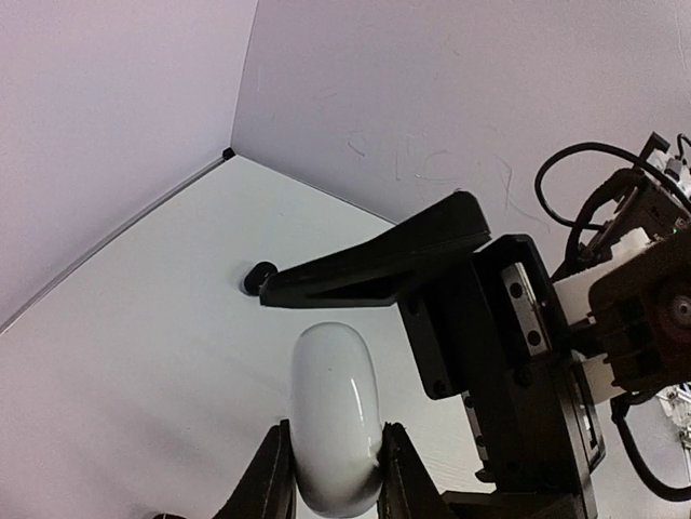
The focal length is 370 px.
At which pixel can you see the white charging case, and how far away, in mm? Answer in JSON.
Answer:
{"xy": [333, 400], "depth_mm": 77}

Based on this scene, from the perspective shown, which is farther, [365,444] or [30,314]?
[30,314]

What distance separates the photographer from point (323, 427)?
7.4 centimetres

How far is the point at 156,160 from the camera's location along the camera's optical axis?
613 mm

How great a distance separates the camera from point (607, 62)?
49.1 centimetres

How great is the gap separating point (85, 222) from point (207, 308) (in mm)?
252

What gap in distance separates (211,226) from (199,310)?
19.0 cm

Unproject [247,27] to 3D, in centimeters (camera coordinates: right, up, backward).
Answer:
(-18.5, 47.9, -66.8)

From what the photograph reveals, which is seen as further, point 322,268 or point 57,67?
point 57,67

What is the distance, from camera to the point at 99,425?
1.084ft

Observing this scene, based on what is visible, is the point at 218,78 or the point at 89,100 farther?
the point at 218,78

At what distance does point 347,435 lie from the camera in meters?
0.07

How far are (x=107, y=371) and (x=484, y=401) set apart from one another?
0.43 m

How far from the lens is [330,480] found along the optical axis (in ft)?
0.23

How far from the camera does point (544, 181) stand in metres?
0.67

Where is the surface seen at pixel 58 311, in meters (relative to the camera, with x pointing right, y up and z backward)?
(-0.388, -0.083, -0.412)

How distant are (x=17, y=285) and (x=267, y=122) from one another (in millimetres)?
620

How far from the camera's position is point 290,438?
7.9 cm
